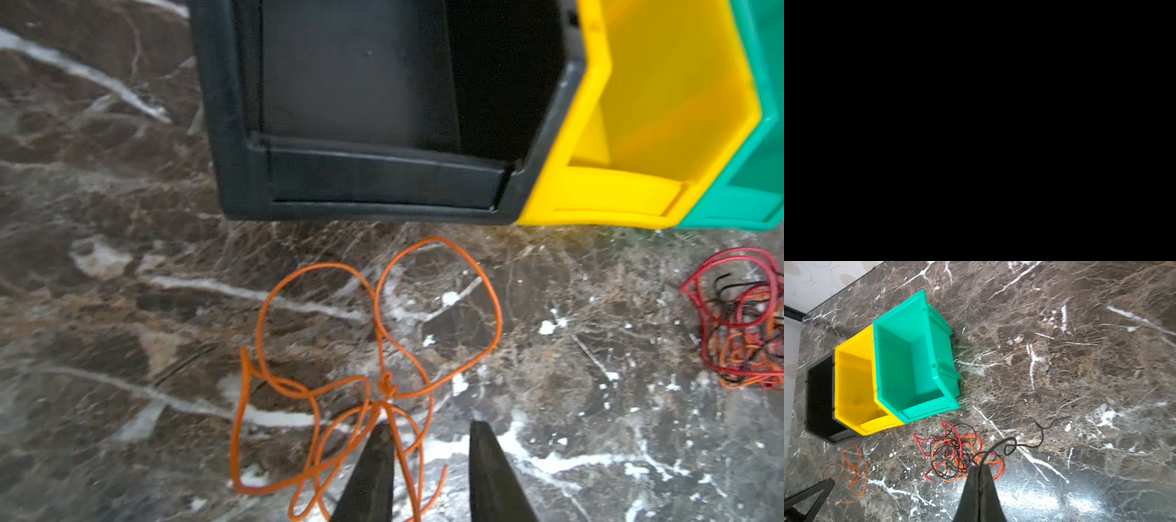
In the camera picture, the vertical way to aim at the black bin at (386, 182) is up.
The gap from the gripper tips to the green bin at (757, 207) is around 28 cm.
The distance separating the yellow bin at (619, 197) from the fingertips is 15 cm.
